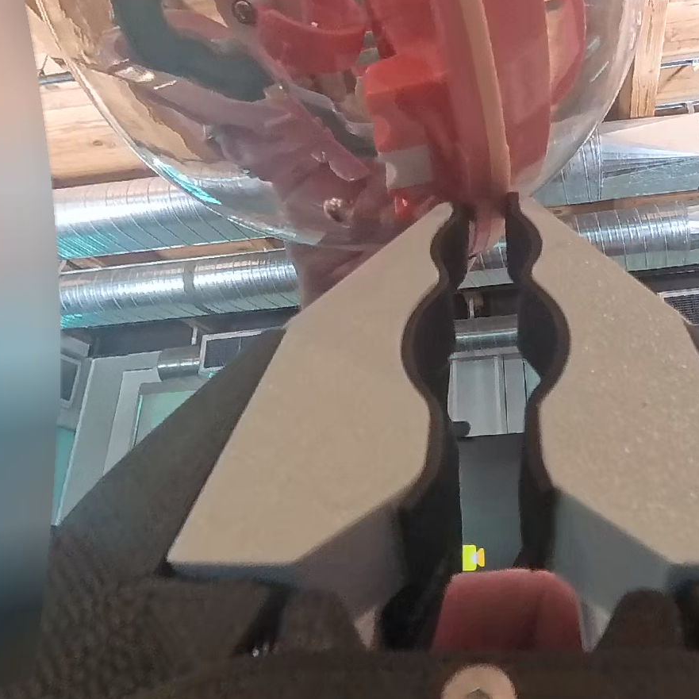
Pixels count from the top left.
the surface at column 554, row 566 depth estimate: 7.7 centimetres
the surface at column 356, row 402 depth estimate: 8.4 centimetres
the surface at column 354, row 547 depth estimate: 7.1 centimetres
